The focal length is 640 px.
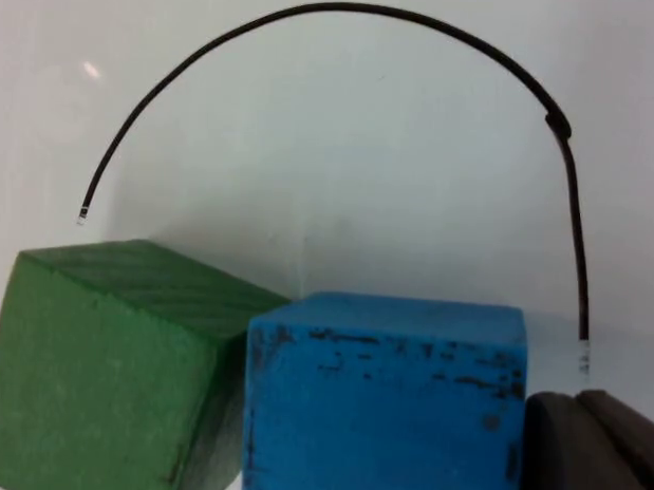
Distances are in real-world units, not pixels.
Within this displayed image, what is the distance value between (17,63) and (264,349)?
5.07 inches

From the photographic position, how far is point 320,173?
16.5cm

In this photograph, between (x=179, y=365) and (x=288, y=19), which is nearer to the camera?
(x=179, y=365)

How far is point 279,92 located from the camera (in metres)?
0.167

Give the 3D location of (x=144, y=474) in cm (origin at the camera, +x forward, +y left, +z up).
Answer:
(12.5, 3.6, -4.5)

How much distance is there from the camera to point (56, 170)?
0.611 feet

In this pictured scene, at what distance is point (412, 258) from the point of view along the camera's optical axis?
0.159 metres

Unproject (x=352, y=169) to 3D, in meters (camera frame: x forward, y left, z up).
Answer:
(0.163, -0.006, 0.019)

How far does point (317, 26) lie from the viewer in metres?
0.164

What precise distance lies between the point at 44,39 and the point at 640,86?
157 mm

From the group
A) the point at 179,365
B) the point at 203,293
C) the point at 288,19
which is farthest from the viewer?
the point at 288,19

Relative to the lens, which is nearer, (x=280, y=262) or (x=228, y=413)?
(x=228, y=413)

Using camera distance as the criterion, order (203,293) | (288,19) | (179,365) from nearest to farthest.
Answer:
(179,365) → (203,293) → (288,19)

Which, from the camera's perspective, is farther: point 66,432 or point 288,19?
point 288,19

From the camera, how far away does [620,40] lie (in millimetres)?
147

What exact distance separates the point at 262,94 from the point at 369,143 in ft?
0.103

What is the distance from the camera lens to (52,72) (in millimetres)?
186

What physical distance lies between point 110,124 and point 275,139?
0.160 feet

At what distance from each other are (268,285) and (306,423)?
0.197 ft

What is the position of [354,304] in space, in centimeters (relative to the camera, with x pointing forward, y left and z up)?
(14.3, -0.6, -1.3)

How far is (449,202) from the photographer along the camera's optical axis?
157 mm

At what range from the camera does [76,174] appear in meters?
0.184

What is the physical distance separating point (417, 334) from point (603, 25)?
3.47 inches
